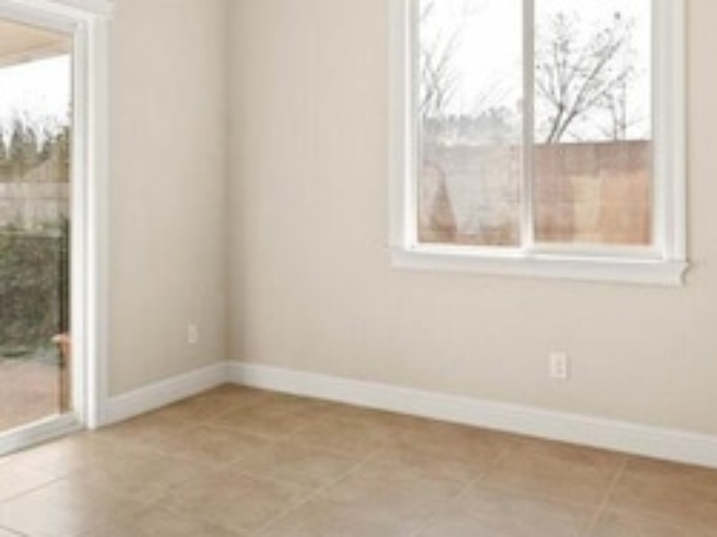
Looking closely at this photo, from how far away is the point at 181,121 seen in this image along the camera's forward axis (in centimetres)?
467

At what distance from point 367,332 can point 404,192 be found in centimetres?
85

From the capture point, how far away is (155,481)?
11.4 ft

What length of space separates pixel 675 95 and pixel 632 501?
182cm

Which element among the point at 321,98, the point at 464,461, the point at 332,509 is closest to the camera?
the point at 332,509

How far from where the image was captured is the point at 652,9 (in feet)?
13.1

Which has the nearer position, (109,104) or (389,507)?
(389,507)

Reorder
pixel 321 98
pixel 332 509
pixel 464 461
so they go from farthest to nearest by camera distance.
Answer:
pixel 321 98
pixel 464 461
pixel 332 509

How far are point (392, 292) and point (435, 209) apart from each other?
53cm

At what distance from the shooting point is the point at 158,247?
15.0 feet

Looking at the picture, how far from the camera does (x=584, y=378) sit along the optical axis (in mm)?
4250

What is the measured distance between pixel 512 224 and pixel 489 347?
2.18 feet

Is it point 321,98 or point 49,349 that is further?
point 321,98

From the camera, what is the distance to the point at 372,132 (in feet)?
15.2

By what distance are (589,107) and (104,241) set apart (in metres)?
2.60

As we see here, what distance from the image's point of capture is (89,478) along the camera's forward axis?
3.45m

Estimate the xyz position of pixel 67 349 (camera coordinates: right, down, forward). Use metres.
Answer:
(-1.56, 0.43, 4.08)

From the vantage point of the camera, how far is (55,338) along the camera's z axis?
402 centimetres

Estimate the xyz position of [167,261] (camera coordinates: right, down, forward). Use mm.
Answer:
(-1162, -50, 4631)

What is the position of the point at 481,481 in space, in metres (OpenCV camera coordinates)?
(0.49, 0.90, 3.68)

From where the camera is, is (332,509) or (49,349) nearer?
(332,509)

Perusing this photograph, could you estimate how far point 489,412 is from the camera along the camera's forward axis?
4.47 metres

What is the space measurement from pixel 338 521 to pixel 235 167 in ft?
8.53
